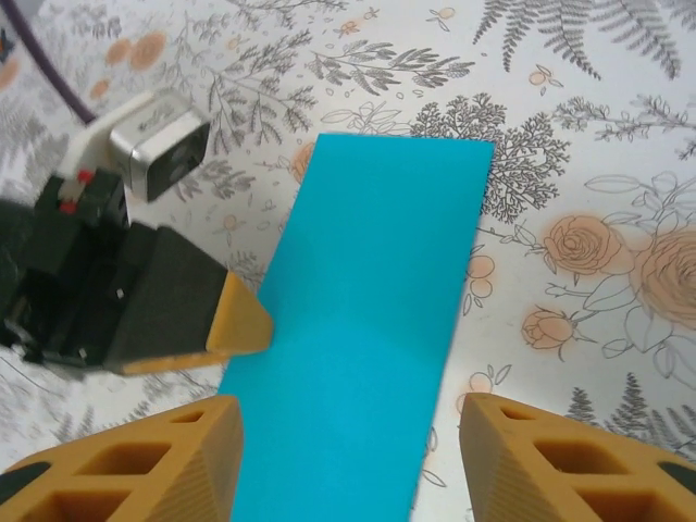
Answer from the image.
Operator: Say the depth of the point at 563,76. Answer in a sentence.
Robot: The point at 563,76 has a depth from the camera of 0.209 metres.
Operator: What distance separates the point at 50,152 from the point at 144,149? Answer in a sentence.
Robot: Measured in 3D, the distance from the point at 50,152 to the point at 144,149 is 0.258 metres.
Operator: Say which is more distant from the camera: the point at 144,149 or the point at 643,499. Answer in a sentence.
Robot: Given the point at 144,149 and the point at 643,499, the farther one from the lens is the point at 144,149.
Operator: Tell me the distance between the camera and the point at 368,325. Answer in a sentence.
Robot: The point at 368,325 is at a depth of 0.206 metres.
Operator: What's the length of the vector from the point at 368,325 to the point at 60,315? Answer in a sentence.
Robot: The actual distance between the point at 368,325 and the point at 60,315 is close to 0.127 metres.
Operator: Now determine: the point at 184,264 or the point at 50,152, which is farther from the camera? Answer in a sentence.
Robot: Measured from the camera, the farther of the point at 184,264 and the point at 50,152 is the point at 50,152.
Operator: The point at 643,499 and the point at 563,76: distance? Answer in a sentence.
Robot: The point at 563,76 lies at a distance from the point at 643,499 of about 0.205 metres.
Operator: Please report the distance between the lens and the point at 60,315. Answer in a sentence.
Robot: The camera sees the point at 60,315 at a depth of 0.159 metres.
